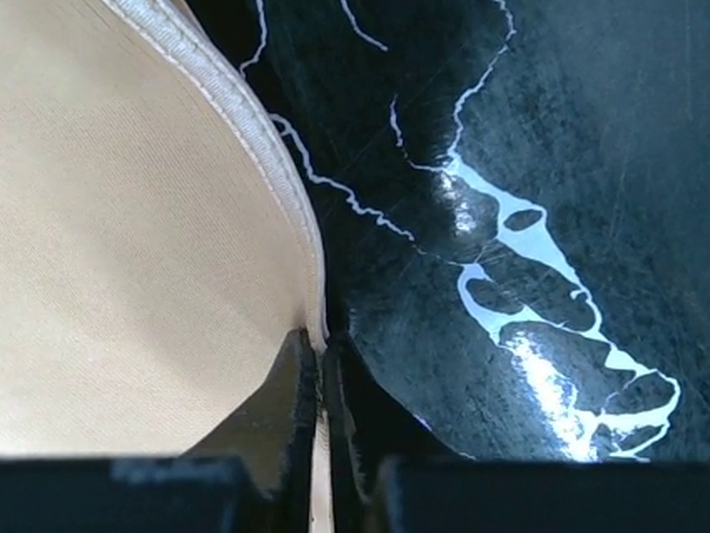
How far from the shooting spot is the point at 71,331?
0.146 meters

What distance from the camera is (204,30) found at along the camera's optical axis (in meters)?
0.112

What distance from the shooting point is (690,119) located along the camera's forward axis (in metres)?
0.123

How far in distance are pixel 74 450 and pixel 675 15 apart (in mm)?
167

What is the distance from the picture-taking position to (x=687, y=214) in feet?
0.442

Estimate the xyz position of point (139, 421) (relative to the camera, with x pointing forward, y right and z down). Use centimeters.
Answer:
(16.3, -5.4, 3.9)

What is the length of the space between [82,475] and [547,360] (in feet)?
0.448

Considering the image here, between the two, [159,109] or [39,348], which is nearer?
[159,109]

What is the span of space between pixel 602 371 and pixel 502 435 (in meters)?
0.031

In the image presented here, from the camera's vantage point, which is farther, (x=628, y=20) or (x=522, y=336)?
(x=522, y=336)

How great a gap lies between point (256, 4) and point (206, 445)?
7.2 centimetres

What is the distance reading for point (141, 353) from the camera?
15.0 centimetres

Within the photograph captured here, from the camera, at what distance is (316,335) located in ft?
0.462

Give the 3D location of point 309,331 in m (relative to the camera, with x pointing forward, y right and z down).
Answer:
(0.143, -0.010, 0.014)

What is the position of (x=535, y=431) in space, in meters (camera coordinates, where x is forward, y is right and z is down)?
(0.170, 0.046, 0.042)

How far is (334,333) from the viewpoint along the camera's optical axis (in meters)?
0.140

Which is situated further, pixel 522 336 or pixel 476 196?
pixel 522 336

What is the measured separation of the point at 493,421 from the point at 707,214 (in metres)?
0.070

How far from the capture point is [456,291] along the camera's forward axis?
0.474ft

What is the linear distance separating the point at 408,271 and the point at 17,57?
0.086 meters

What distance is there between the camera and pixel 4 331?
14.6 centimetres
